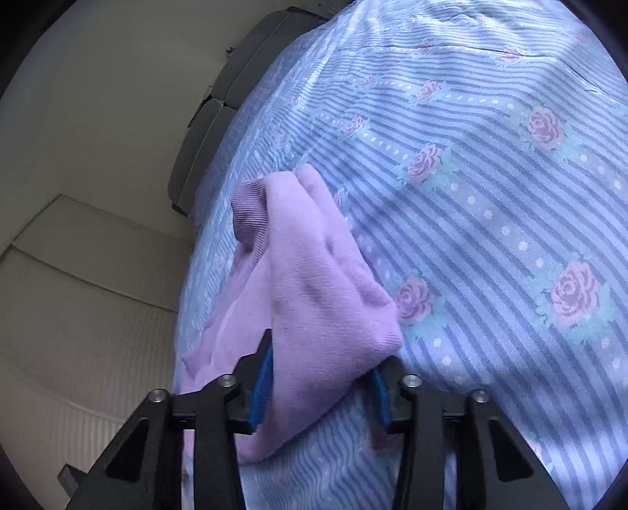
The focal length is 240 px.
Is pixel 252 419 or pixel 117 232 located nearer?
pixel 252 419

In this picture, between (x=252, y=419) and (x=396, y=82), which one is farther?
(x=396, y=82)

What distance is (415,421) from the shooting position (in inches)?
2.24

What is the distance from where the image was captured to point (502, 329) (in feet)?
0.209

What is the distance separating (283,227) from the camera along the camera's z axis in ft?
0.401

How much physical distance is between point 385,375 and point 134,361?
1.618m

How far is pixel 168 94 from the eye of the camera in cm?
130.4

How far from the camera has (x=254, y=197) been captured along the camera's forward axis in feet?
0.598

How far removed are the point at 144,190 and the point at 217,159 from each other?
3.629ft

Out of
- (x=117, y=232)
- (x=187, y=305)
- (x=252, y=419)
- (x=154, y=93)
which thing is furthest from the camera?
(x=117, y=232)

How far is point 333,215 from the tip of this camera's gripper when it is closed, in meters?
0.067

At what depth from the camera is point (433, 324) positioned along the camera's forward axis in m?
0.086

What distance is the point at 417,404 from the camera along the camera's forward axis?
63mm

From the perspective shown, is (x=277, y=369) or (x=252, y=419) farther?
(x=277, y=369)

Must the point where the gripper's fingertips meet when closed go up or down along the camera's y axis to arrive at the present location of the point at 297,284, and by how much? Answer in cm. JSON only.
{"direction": "up", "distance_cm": 3.0}

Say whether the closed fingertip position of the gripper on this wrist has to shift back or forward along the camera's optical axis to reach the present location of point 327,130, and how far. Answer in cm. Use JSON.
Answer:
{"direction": "forward", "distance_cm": 6.3}

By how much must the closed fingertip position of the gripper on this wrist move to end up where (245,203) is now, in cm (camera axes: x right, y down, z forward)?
(-6.0, -9.1, 5.8)

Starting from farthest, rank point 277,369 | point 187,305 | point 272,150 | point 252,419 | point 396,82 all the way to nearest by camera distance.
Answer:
point 187,305 → point 272,150 → point 396,82 → point 277,369 → point 252,419

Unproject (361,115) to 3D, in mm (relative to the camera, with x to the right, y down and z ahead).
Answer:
(35, -120, 159)

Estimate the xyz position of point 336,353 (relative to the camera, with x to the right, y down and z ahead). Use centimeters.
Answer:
(0.7, 3.2, 8.7)

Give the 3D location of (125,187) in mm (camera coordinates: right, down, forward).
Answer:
(-1821, -778, 1651)

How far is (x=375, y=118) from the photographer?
145mm

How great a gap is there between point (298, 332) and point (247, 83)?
1763mm

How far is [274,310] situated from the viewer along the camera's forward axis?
11.0 centimetres

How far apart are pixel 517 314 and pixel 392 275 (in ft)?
0.192

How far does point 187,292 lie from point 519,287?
31.70 inches
